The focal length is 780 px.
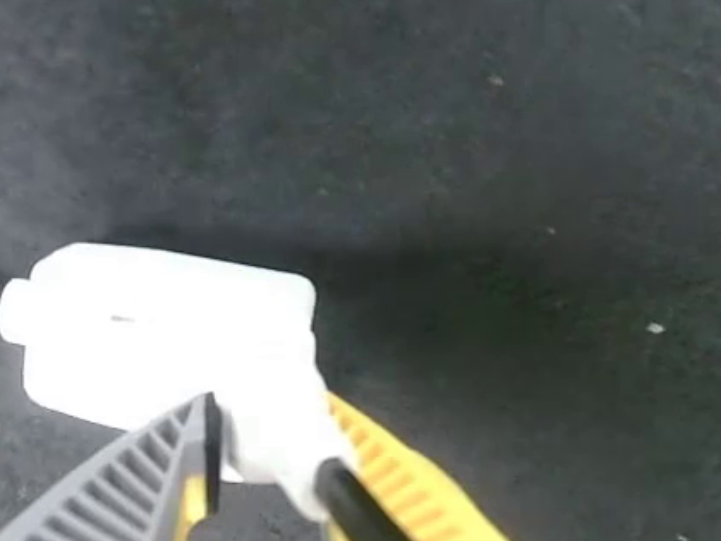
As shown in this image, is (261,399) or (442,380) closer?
(261,399)

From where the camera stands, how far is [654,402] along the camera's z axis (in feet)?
0.501

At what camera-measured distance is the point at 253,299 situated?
0.434ft

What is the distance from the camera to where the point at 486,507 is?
0.156m

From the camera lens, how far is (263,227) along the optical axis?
0.481ft

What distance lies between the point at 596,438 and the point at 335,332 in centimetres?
5.3

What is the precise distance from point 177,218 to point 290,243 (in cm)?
2.2

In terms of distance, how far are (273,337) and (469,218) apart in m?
0.043

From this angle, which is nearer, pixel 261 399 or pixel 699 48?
pixel 261 399

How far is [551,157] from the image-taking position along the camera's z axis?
0.476ft

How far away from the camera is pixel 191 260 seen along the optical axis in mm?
137

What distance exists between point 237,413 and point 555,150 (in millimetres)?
73

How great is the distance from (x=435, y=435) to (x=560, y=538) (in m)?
0.032

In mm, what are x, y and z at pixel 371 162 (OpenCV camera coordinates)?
(2, -20, 145)

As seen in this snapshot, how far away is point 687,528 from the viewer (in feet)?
0.515

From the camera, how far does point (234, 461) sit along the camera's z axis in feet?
0.400

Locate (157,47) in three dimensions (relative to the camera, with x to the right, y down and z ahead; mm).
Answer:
(-37, -41, 141)

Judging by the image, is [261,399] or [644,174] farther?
[644,174]

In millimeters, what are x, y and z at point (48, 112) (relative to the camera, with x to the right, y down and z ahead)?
(-59, -30, 143)

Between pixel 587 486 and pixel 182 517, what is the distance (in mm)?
85

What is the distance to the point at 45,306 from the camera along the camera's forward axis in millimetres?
131
